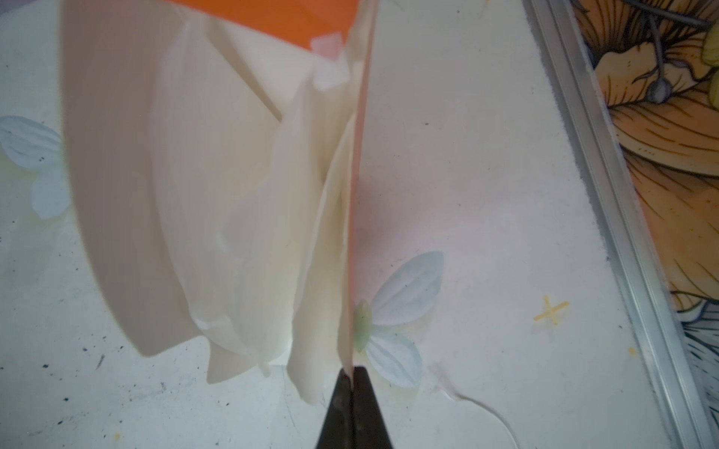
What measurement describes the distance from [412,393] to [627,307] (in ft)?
0.499

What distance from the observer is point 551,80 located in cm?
17.1

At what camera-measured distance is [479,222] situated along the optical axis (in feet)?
0.560

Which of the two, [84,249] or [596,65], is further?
[596,65]

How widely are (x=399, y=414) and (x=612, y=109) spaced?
284 mm

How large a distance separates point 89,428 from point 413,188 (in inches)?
11.07

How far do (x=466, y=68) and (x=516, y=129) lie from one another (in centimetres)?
5.2

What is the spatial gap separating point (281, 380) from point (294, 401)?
0.053 ft

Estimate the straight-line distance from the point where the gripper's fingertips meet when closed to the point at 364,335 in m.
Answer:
0.079

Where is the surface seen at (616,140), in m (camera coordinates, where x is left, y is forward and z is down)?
(-0.223, 0.213, -0.078)

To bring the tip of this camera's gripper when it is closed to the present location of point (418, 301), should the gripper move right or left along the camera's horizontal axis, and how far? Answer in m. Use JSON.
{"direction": "right", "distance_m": 0.046}

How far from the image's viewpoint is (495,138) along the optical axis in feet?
0.563

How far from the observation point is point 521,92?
0.563ft

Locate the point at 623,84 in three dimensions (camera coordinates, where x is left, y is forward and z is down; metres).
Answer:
(-0.212, 0.198, -0.113)

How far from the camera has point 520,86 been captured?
0.172 m

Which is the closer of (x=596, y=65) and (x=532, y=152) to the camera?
(x=532, y=152)

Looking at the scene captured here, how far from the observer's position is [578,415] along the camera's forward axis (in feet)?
0.540

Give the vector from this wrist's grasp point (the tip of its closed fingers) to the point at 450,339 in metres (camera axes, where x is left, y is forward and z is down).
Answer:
(-0.067, 0.075, 0.013)

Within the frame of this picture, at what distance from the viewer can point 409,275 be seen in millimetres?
171

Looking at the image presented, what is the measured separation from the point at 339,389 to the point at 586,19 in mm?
320

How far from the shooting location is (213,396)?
0.577 ft

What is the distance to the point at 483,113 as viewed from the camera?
17.2 centimetres

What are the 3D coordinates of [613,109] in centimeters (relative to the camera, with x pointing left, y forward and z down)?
(-21.7, 21.0, -10.1)

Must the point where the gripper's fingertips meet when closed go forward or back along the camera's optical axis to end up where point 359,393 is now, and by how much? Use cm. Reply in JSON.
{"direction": "back", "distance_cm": 1.7}

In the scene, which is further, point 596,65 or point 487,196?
point 596,65
